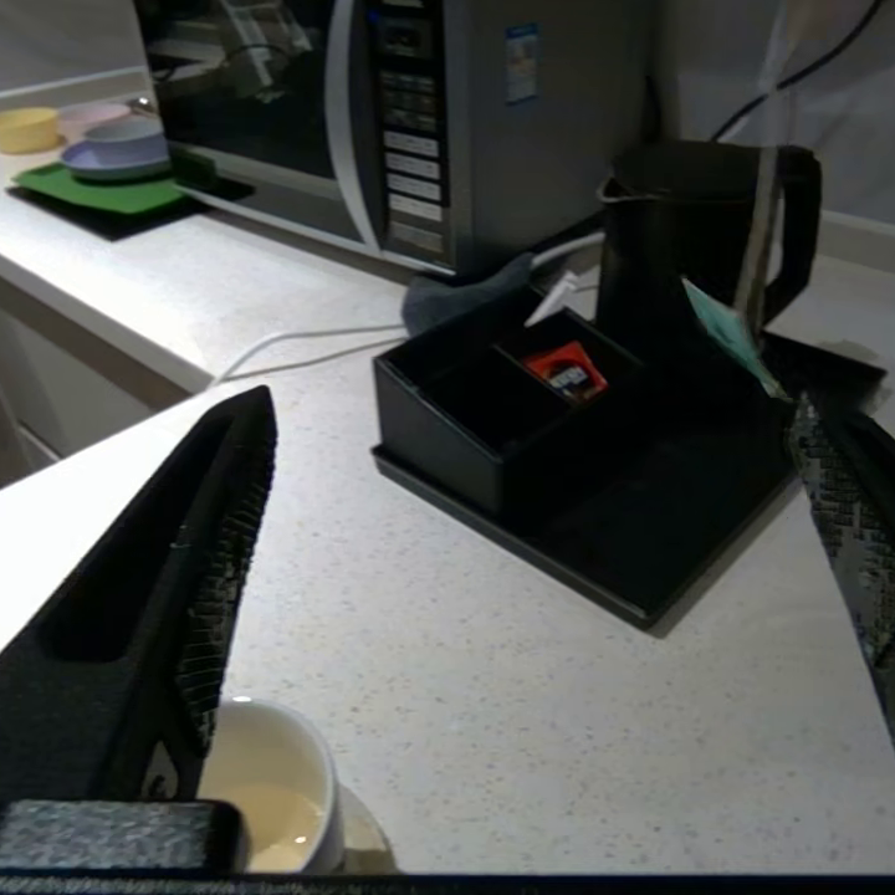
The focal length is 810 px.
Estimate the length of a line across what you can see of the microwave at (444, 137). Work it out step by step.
Physical span ≈ 54.1 cm
Edges: (168, 137), (640, 137)
Span in the image = 640 − 168 = 472 px
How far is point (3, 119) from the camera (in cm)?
123.3
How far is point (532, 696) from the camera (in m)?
0.432
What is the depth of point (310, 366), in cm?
70.5
